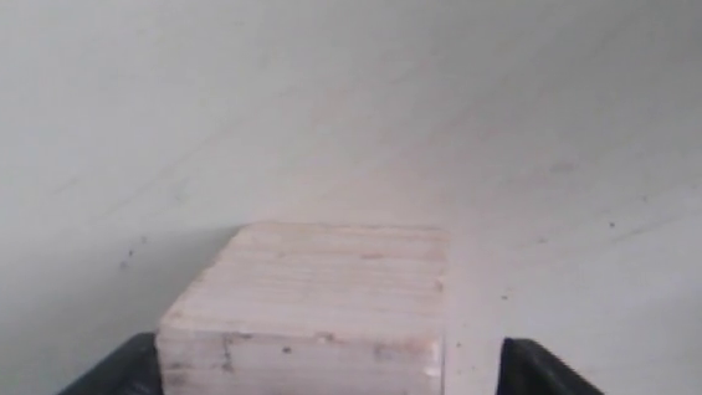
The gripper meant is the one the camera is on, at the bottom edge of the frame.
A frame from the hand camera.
**Question:** How far is the small cube displaced sideways from the gripper fingers?
**Answer:** 0.7 cm left

**Question:** Gripper frame: the small cube's up/down offset from the tool axis?
**Answer:** 1.8 cm up

